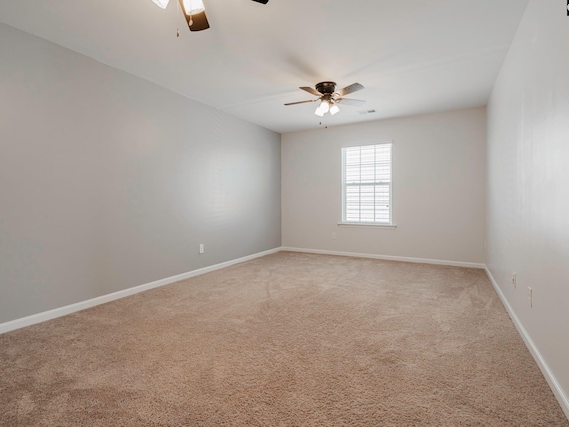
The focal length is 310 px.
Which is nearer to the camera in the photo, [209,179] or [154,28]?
[154,28]

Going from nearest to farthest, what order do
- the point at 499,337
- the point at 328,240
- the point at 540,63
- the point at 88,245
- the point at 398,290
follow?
the point at 540,63, the point at 499,337, the point at 88,245, the point at 398,290, the point at 328,240

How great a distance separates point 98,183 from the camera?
3144 mm

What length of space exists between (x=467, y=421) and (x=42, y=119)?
3.70 metres

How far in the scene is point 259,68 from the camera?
3.33 meters

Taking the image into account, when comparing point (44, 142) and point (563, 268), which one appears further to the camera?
point (44, 142)

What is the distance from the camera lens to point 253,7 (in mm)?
2261

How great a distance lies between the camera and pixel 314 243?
6216 mm

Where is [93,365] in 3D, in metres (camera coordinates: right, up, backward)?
(-1.22, -0.97, -1.96)

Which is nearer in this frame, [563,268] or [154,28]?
[563,268]

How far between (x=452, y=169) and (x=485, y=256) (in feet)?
4.57

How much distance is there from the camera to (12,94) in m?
2.51

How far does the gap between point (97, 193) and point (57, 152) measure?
52cm

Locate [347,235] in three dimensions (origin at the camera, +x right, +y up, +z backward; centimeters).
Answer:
(117, -41, -586)

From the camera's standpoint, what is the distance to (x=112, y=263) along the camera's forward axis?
10.8 feet

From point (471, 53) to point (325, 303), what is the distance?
2.83m

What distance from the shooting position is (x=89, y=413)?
59.4 inches

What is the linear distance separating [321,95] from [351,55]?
0.68 metres

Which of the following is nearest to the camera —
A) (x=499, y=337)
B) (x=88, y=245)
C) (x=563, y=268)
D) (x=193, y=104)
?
(x=563, y=268)

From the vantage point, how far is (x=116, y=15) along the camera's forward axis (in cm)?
237

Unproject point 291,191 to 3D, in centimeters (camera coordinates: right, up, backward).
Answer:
(14, 45, -640)

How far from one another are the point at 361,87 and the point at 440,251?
3.16 m

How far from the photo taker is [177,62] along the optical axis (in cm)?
318
